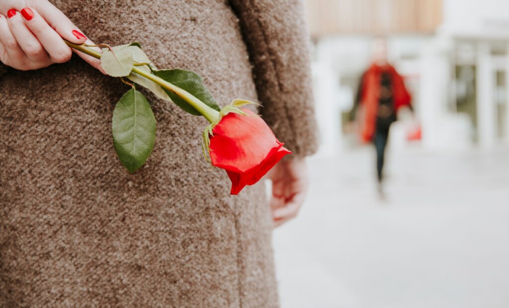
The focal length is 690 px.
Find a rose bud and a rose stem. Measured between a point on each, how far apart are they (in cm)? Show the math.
Rose bud: pixel (243, 148), depth ≈ 57.6 cm
Rose stem: pixel (161, 82), depth ≈ 60.3 cm
Gap in the image plane ≈ 9.2 cm
Depth gap = 60.3 - 57.6 = 2.7 cm
Straight-line distance = √(gap in the image plane² + depth gap²) = √(9.2² + 2.7²) = 9.6 cm
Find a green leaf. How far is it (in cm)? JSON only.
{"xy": [133, 129], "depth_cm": 60.6}
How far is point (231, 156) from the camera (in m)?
0.577
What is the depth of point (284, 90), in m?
0.680
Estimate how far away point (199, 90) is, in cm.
60.3
